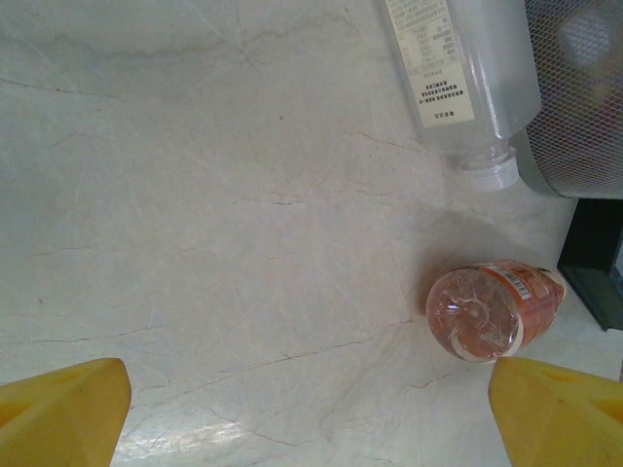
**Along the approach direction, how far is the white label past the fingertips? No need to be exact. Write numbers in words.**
Fourteen centimetres

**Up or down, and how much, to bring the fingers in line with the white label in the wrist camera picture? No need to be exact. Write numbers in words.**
Up by six centimetres

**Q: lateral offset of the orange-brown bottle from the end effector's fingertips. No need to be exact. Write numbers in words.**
Right by ten centimetres

